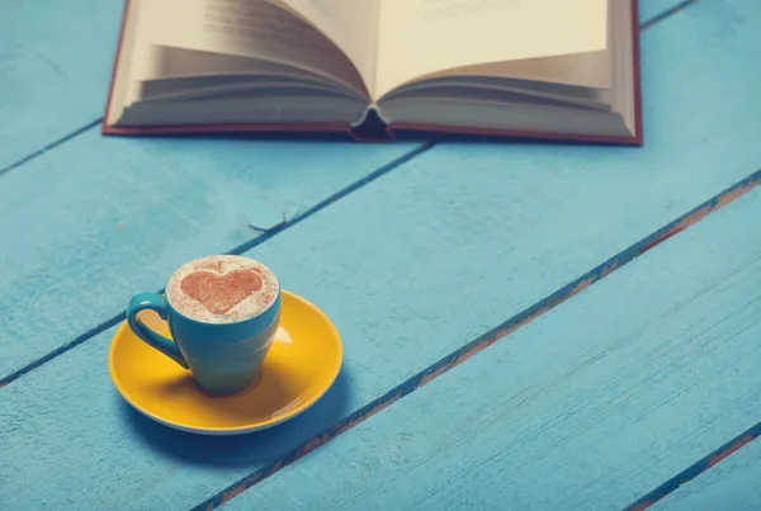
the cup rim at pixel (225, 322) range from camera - 81.3 cm
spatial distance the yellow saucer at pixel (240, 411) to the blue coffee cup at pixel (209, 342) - 5.2 cm
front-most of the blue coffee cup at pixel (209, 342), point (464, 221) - The blue coffee cup at pixel (209, 342)
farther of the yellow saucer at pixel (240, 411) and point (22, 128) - Point (22, 128)
